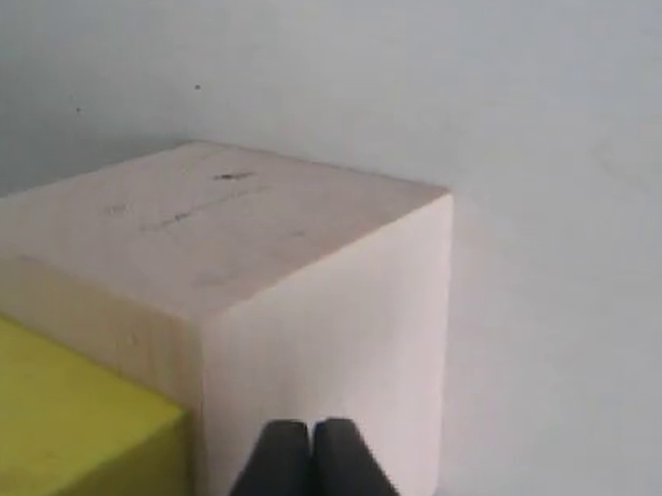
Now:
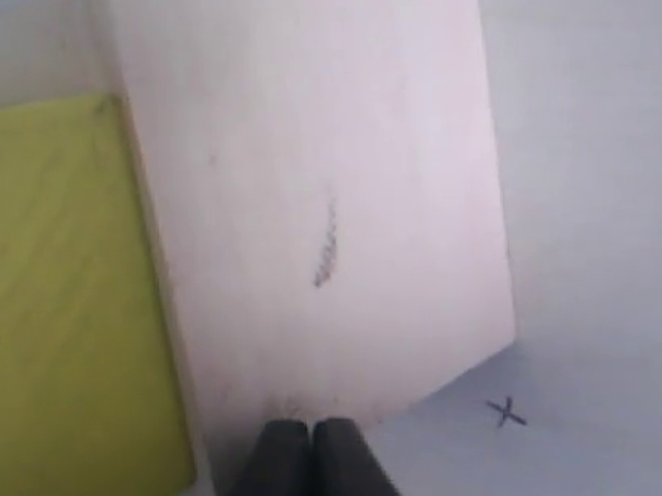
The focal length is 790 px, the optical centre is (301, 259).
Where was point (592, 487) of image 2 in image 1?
out of view
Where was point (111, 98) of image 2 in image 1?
[185, 415]
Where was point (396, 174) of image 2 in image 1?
[374, 392]
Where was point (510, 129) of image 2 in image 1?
[455, 330]
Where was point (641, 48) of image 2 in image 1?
[570, 304]
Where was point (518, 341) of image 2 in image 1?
[443, 482]
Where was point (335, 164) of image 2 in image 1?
[334, 403]
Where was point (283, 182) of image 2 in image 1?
hidden
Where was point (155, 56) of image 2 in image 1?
[222, 376]
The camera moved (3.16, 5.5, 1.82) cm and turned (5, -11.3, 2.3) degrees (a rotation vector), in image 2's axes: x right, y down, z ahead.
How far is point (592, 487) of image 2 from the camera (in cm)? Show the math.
Match in image 1: out of view, so can't triangulate
Estimated depth ≈ 16.6 cm
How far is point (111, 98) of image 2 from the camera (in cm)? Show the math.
Match in image 1: (185, 415)
Lens distortion: small
Corrected for the turn = (185, 415) rotated by (-5, 11.3, -2.3) degrees = (349, 488)
Disparity in y = 488 − 98 = 390 px
Pixels from centre = 488 − 259 = 229 px
Depth = (focal length × move down − pixels from centre × move ahead) / disparity = (790 × 5.5 − 229 × 1.82) / 390 = (4345 − 416.78) / 390 = 3928.22 / 390 = 10.1 cm
